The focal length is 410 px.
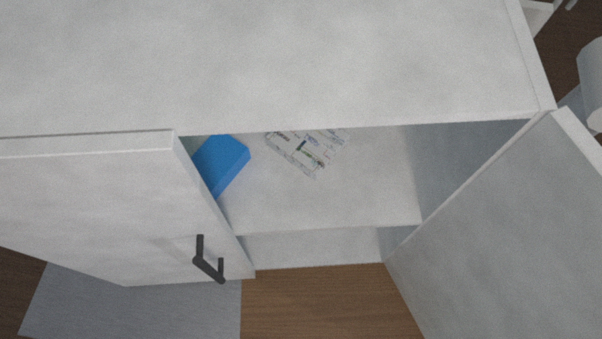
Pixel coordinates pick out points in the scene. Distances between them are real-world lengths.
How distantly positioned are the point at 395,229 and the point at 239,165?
28.5 cm

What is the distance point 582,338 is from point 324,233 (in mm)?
500

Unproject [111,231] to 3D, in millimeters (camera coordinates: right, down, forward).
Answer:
(-194, 63, 415)

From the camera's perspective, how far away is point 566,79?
74.32 inches

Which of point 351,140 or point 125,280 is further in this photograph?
point 125,280

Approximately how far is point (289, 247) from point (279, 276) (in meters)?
0.057

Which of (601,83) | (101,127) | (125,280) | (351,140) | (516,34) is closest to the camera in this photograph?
(101,127)

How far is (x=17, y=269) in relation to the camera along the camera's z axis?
5.007 feet

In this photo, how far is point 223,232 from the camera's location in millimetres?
448

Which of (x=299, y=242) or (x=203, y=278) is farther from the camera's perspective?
(x=299, y=242)

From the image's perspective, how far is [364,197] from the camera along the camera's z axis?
1.753ft

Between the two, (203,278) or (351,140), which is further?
(203,278)

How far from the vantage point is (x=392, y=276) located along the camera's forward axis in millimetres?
765

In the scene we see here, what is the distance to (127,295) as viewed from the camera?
0.757 metres

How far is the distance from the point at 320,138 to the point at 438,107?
27.9 cm

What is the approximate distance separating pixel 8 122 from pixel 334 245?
0.609 meters

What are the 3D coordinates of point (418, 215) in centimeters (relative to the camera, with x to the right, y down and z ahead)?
(15.2, 6.0, 52.5)

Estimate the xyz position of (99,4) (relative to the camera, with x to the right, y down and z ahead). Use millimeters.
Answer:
(-150, -122, 301)

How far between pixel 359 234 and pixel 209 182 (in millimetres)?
385

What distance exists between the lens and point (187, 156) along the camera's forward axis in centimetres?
29.2

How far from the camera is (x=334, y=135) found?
1.778 ft

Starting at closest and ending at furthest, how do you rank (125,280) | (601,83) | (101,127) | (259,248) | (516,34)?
1. (101,127)
2. (516,34)
3. (601,83)
4. (125,280)
5. (259,248)

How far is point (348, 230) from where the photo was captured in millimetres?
798
